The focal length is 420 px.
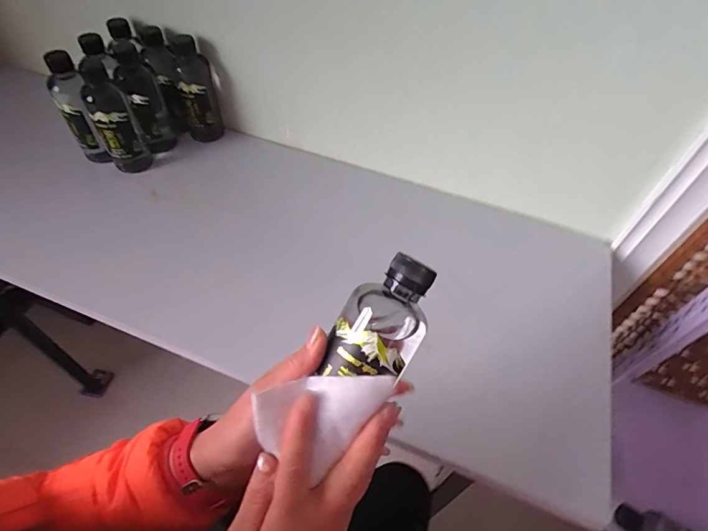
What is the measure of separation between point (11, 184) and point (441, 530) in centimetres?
124.3

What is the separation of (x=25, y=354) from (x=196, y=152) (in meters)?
0.905

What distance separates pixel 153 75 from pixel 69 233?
347 millimetres

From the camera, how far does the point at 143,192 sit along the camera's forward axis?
2.371 feet

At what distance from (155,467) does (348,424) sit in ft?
0.483

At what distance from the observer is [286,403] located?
273 mm

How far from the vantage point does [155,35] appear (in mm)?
648

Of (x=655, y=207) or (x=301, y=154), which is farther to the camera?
(x=301, y=154)

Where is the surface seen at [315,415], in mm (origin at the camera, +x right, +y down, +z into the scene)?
(-25, 97, 271)

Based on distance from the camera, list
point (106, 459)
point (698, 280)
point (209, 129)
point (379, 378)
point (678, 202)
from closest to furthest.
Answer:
point (379, 378)
point (106, 459)
point (678, 202)
point (698, 280)
point (209, 129)

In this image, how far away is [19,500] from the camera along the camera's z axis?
324 millimetres

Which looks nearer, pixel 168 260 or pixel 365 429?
pixel 365 429

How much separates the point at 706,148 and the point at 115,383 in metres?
1.442

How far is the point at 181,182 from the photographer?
73.4 centimetres

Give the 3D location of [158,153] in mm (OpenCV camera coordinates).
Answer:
(-335, -192, 716)

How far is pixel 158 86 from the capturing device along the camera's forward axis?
2.204 ft

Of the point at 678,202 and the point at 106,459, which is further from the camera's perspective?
the point at 678,202

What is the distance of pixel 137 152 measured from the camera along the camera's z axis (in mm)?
654

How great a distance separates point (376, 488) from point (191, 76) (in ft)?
2.510

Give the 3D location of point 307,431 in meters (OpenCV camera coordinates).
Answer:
(-0.030, 0.106, 0.266)

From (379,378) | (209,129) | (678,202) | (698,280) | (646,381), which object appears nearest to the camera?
(379,378)

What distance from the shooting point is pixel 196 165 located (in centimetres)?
72.5

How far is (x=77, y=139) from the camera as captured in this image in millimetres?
657
